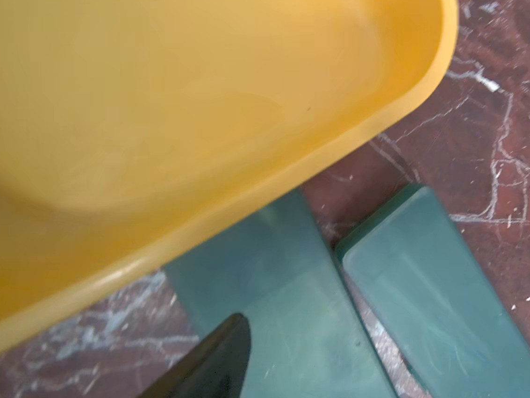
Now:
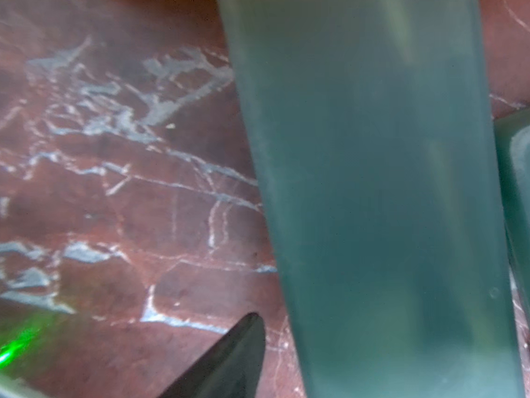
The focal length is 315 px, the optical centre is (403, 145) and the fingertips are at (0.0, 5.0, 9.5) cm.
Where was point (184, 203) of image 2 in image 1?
[146, 374]
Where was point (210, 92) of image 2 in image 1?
[150, 294]
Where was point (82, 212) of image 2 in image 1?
out of view
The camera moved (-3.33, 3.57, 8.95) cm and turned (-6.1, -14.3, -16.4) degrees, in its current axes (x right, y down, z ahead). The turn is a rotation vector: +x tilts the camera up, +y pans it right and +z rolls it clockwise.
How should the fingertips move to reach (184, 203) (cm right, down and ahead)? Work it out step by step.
Same point in image 1: (146, 374)
Lens distortion: small
Corrected for the turn = (146, 374) rotated by (6.1, 14.3, 16.4) degrees = (229, 242)
Parallax in x = 229 - 184 = 45 px
Pixels from centre = 229 - 403 = -174 px
Depth = (focal length × move right - pixels from centre × move ahead) / parallax = (315 × (-3.33) - (-174) × 8.95) / 45 = (-1048.95 - (-1557.3)) / 45 = 508.35 / 45 = 11.3 cm
Right of the camera = (x - centre x) × depth / focal length = (184 - 403) × 11.3 / 315 = -7.9 cm
Down from the camera = (y - centre y) × depth / focal length = (203 - 145) × 11.3 / 315 = 2.1 cm
Offset = (right, down, depth) - fingertips = (-7.9, 2.1, 11.3) - (0.0, 5.0, 9.5) = (-7.9, -2.9, 1.8) cm
Between the fingers? no
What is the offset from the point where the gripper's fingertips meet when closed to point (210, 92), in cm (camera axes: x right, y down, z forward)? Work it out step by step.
Same point in image 1: (150, 294)
Lens distortion: small, but non-square pixels can throw off triangulation
Depth ≈ 10.6 cm
Right of the camera = (x - centre x) × depth / focal length = (210 - 403) × 10.6 / 315 = -6.5 cm
Down from the camera = (y - centre y) × depth / focal length = (92 - 145) × 10.6 / 315 = -1.8 cm
Offset = (right, down, depth) - fingertips = (-6.5, -1.8, 10.6) - (0.0, 5.0, 9.5) = (-6.5, -6.8, 1.1) cm
Between the fingers? no
